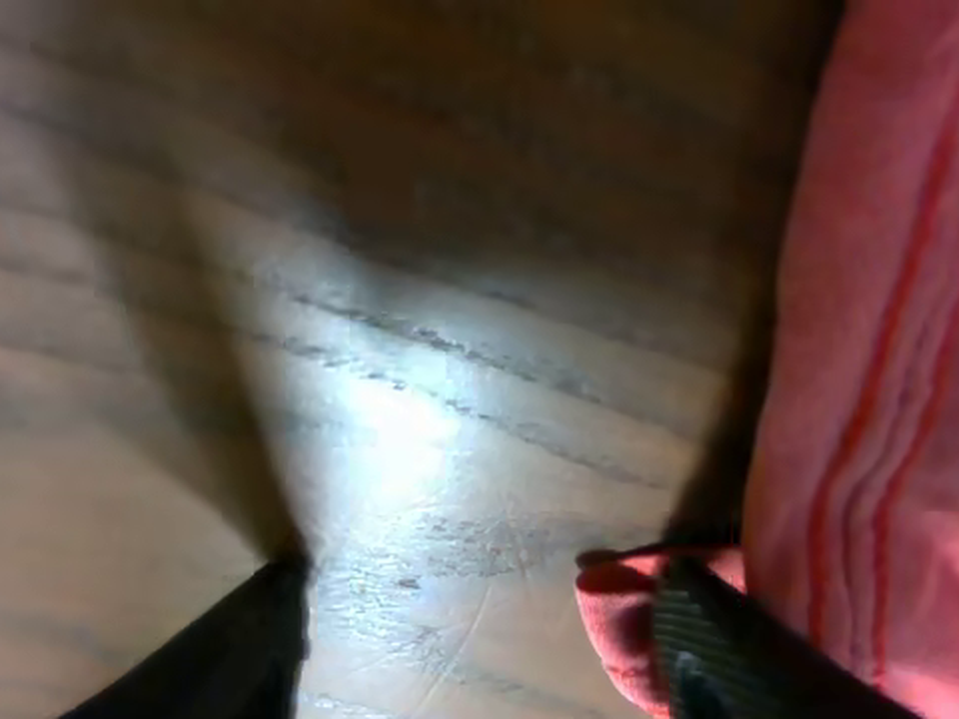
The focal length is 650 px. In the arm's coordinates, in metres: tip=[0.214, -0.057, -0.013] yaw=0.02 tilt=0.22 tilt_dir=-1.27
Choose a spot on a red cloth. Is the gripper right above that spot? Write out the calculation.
Red cloth: at (932, 500)
Where the gripper would land: (475, 574)
Gap right in the picture ≈ 0.052 m
Gap up in the picture ≈ 0.028 m
Picture right, in the arm's axes = (cos(yaw), sin(yaw)) = (cos(0.02), sin(0.02)) = (1.000, 0.020)
Picture up, in the arm's axes = (-sin(yaw), cos(yaw)) = (-0.020, 1.000)
Move = gap right × picture right + gap up × picture up = 0.052 × (1.000, 0.020) + 0.028 × (-0.020, 1.000) = (0.051, 0.029) m
Target = tip + move = (0.214, -0.057) + (0.051, 0.029) = (0.265, -0.028) m
Distance to move = √(0.051² + 0.029²) = 0.059 m
Lined up (within 0.02 m)? 0.059 ≥ 0.02, so no
